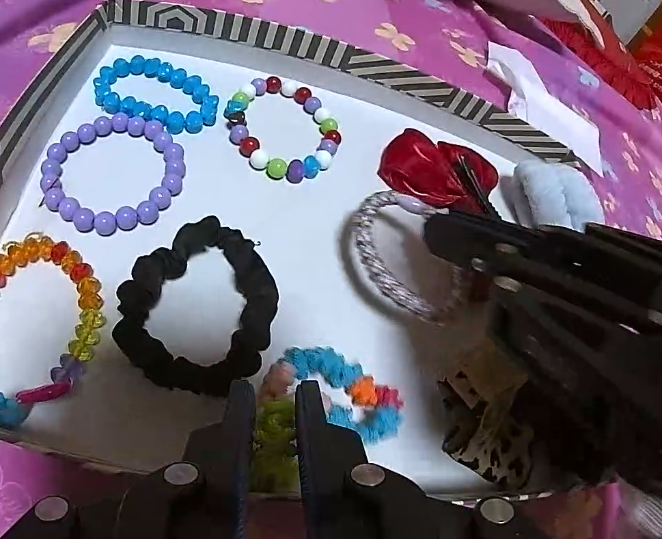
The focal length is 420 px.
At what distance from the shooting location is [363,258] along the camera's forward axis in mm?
185

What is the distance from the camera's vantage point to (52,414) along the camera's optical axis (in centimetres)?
11.8

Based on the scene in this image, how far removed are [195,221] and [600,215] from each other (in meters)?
0.230

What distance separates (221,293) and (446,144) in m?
0.163

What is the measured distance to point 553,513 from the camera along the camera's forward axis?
0.176m

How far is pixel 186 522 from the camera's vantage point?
2.60 inches

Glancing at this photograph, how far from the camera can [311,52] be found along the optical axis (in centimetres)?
22.5

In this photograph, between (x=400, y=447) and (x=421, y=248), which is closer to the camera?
(x=400, y=447)

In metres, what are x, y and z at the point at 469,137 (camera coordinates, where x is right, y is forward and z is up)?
(0.099, 0.275, 0.092)

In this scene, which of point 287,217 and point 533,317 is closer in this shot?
point 533,317

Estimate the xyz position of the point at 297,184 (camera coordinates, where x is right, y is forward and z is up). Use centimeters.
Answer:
(-1.6, 20.5, 4.2)

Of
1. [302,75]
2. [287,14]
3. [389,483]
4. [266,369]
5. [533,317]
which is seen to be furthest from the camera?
[287,14]

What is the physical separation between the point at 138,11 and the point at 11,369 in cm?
20.3

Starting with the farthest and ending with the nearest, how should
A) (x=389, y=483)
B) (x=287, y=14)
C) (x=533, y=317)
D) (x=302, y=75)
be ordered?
1. (x=287, y=14)
2. (x=302, y=75)
3. (x=533, y=317)
4. (x=389, y=483)

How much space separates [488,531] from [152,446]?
0.113m

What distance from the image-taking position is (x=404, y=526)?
6.5 cm

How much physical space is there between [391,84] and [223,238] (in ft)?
0.502

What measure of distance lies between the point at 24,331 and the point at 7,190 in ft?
0.205

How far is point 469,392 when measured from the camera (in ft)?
0.552

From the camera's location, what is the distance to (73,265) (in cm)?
14.1

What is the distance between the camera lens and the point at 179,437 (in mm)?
133

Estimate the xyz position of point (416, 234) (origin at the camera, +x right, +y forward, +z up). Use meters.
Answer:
(0.045, 0.219, 0.019)

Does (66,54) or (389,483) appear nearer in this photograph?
(389,483)
